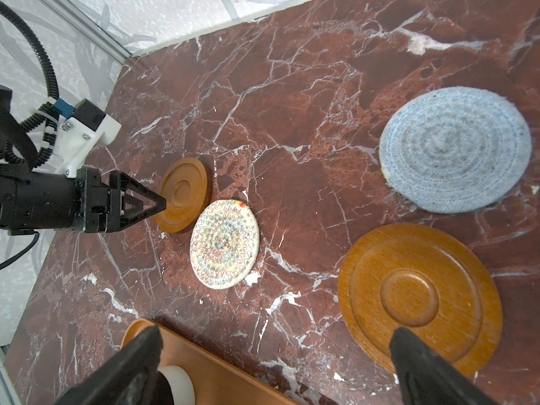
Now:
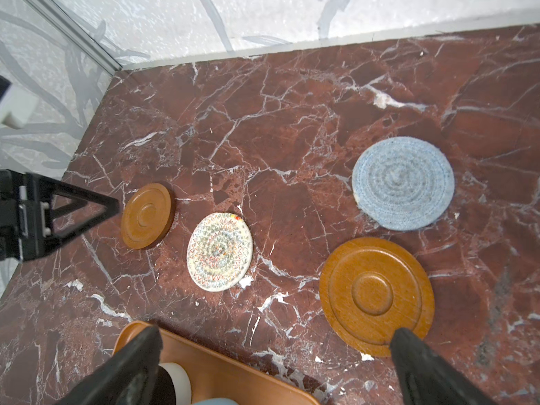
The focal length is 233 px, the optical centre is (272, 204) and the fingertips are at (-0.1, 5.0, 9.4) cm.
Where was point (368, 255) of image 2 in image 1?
[402, 247]
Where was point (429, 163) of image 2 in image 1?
[490, 119]
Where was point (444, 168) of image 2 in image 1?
[514, 123]
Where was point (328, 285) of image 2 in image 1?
[349, 285]
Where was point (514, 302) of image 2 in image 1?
out of view
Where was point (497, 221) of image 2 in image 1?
out of view
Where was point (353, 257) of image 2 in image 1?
[381, 249]
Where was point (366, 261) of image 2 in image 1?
[400, 254]
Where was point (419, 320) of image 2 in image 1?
[478, 337]
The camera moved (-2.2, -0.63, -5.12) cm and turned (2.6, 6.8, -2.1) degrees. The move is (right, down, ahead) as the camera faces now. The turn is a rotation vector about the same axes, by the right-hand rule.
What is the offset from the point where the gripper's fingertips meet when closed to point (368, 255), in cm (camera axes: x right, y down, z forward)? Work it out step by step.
In image 1: (402, 247)
Lens distortion: small
Without the rotation = (402, 247) rotated by (-2.6, -6.8, 2.1) degrees = (367, 259)
Disparity in y = 259 − 255 = 4 px, too small to triangulate
Depth ≈ 25.6 cm
Right of the camera ≈ 10.6 cm
Down from the camera ≈ 5.3 cm
Offset = (right, down, depth) − fingertips = (10.6, 5.3, 25.6) − (-0.1, 5.0, 9.4) = (10.7, 0.3, 16.2) cm
If I closed now, would that point be between the fingertips? no
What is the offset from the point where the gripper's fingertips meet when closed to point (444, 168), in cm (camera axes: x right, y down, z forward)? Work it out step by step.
In image 1: (514, 123)
Lens distortion: small
Without the rotation = (514, 123) rotated by (-2.6, -6.8, 2.1) degrees = (462, 150)
Disparity in x = 462 − 444 = 18 px
Pixels from centre = 462 − 272 = 190 px
Depth = (focal length × move right − pixels from centre × move ahead) / disparity = (233 × (-2.2) − 190 × (-5.12)) / 18 = (-512.6 − (-972.8)) / 18 = 460.2 / 18 = 25.6 cm
Right of the camera ≈ 18.9 cm
Down from the camera ≈ -3.8 cm
Offset = (right, down, depth) − fingertips = (18.9, -3.8, 25.6) − (-0.1, 5.0, 9.4) = (19.0, -8.8, 16.2) cm
If I closed now, would that point be between the fingertips? no
